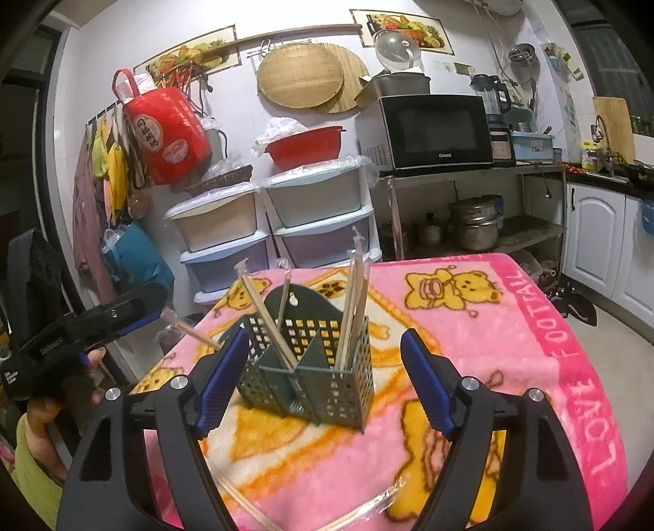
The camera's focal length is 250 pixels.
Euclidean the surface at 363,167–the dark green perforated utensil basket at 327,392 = 73.1 centimetres.
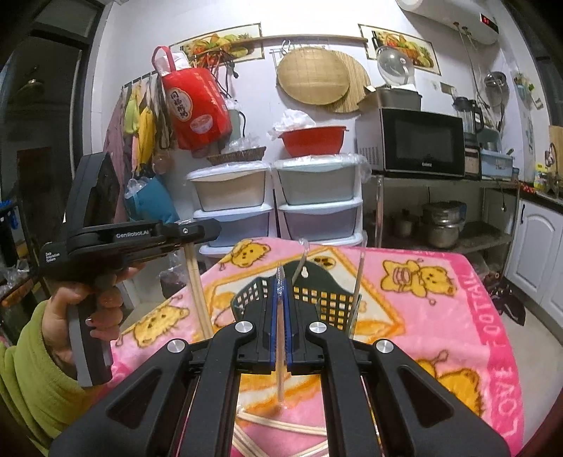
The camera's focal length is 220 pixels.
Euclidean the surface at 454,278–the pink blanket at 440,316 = 17.4 centimetres.
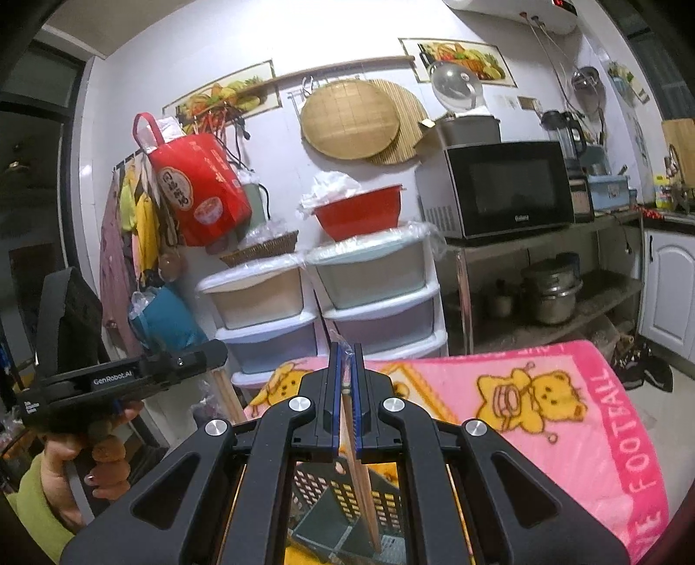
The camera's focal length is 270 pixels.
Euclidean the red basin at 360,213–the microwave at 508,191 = 43.3 centimetres.
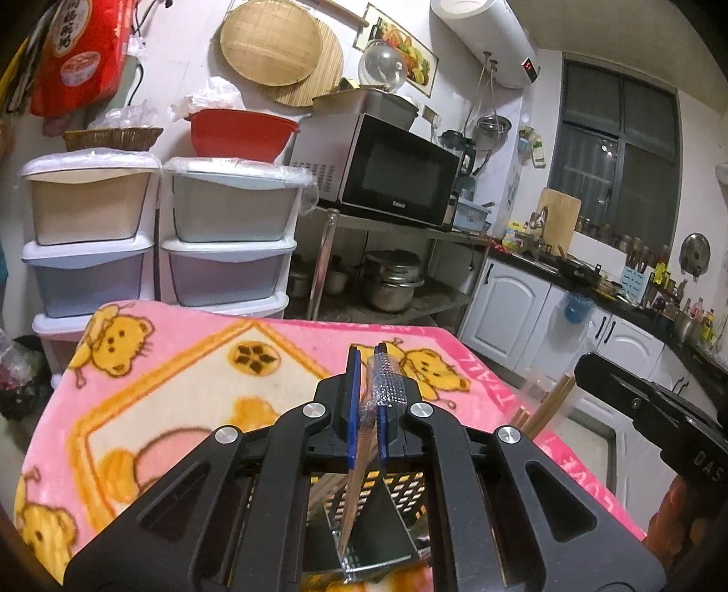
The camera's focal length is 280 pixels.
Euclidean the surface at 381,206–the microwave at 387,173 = 9.8 centimetres.
